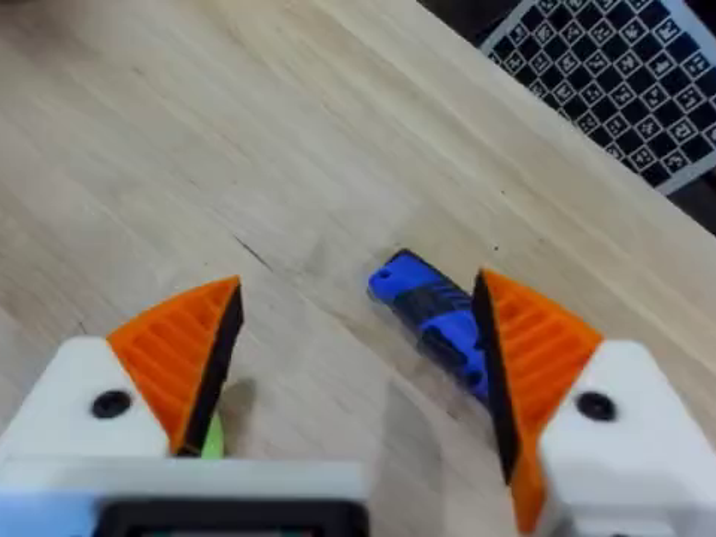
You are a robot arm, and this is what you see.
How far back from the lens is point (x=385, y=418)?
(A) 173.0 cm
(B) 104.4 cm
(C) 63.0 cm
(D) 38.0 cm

D

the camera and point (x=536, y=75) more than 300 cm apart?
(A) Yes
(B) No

B

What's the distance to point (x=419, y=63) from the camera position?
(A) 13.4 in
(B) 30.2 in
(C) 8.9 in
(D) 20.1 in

D

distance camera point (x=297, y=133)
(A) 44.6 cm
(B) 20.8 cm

A

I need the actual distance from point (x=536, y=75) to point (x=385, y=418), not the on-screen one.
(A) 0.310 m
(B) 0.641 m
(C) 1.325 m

C

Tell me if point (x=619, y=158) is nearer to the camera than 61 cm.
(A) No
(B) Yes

A

